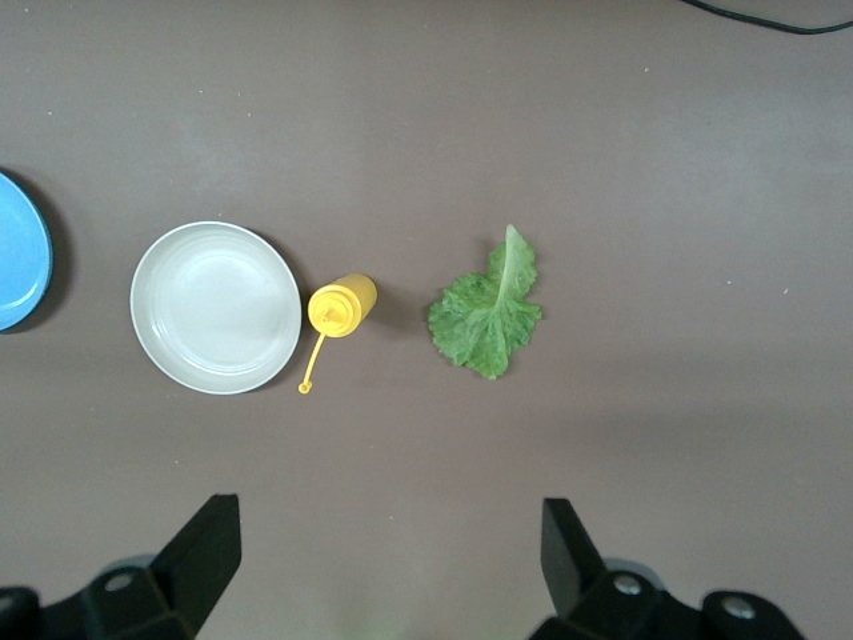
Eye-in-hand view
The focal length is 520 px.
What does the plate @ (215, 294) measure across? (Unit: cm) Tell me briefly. That'd be about 19.9 centimetres.
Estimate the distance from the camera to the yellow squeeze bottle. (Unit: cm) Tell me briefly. It's about 44.6 centimetres away.
